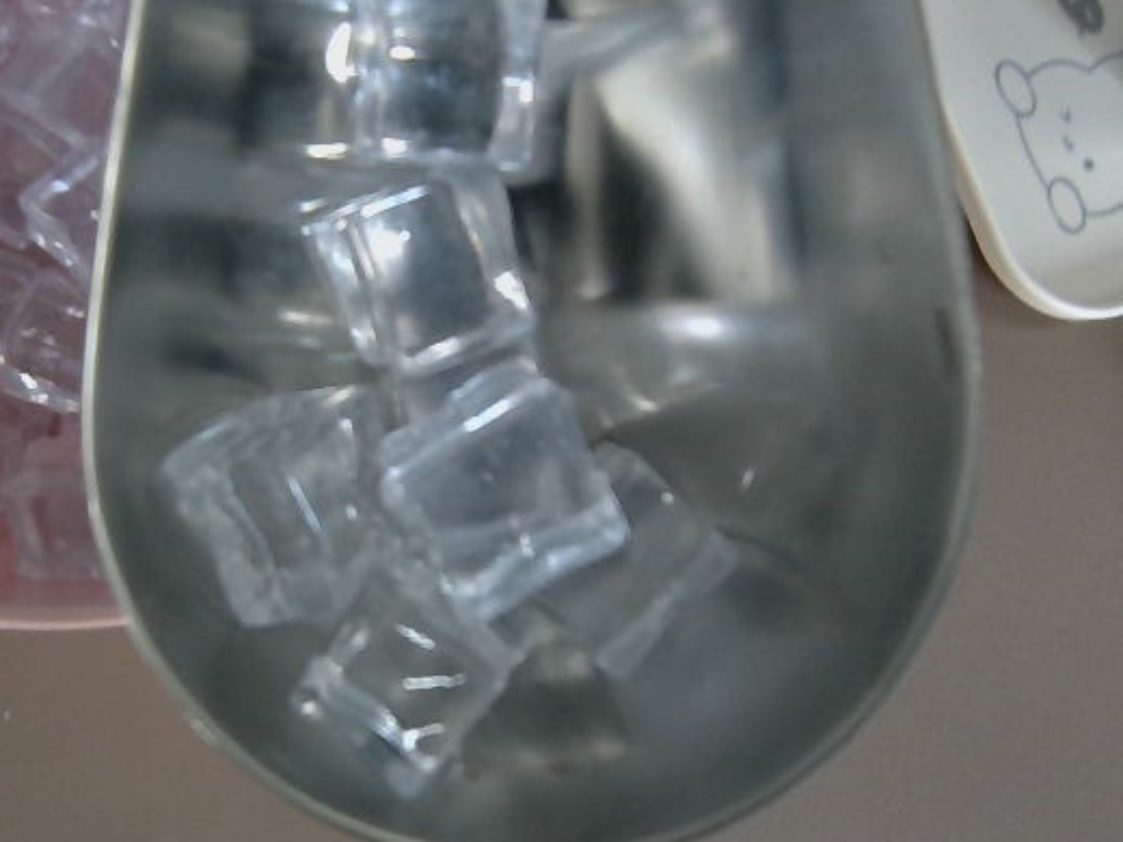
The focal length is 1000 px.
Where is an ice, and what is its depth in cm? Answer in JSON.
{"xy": [491, 489], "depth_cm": 12.4}
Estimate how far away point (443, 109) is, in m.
0.136
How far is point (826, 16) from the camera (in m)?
0.122
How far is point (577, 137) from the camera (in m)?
0.134
